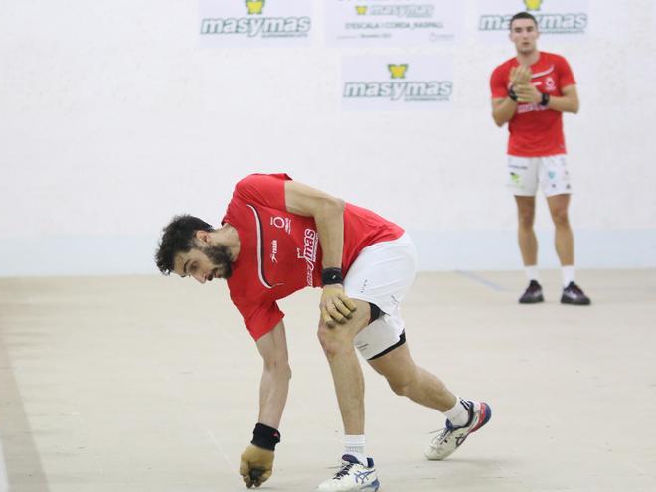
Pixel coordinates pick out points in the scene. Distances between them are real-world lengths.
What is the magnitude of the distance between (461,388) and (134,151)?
8332 mm

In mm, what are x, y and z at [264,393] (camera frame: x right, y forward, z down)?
(-202, 8358, 470)

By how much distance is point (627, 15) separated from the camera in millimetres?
20039

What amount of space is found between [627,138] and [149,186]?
373 centimetres

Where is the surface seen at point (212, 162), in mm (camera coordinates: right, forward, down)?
(-868, 19602, -626)

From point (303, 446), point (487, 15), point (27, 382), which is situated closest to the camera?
point (303, 446)

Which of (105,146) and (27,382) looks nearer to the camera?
(27,382)

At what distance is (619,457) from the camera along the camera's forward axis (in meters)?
8.96

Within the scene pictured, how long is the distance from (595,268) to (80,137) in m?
4.22

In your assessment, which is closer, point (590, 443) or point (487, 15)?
point (590, 443)

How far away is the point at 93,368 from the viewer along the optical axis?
12.3 meters

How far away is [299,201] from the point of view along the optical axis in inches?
329

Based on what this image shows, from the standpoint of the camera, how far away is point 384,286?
857 cm

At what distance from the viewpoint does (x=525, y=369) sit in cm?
1228

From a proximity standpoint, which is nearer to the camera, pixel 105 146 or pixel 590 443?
pixel 590 443

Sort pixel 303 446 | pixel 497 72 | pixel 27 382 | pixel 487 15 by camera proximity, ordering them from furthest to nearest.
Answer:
pixel 487 15
pixel 497 72
pixel 27 382
pixel 303 446

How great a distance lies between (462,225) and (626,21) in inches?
78.9

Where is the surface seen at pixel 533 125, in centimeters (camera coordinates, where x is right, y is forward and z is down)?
(131, 1669, -77)

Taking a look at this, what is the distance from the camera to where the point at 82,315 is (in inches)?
616

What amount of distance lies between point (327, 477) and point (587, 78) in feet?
38.6

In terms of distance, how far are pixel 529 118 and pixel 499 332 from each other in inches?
103

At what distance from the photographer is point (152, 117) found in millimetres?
19426

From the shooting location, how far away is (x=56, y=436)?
375 inches
